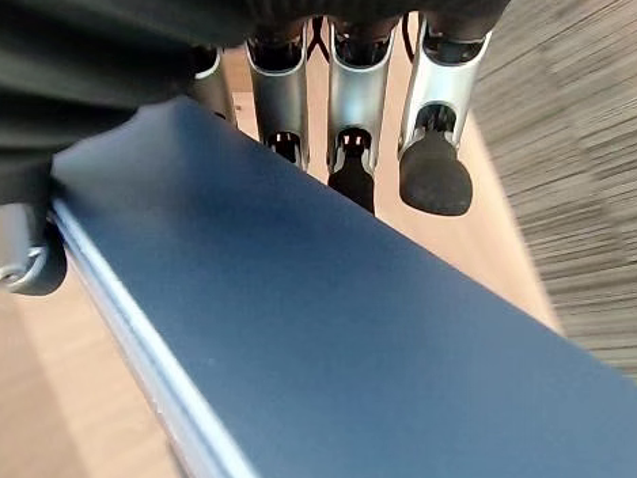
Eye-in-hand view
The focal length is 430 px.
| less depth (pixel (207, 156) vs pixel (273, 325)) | Pixel (273, 325). |
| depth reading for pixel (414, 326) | 7.1 cm. |
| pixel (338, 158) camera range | 15.6 cm. |
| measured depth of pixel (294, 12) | 7.6 cm. |
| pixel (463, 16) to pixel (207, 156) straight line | 6.3 cm. |
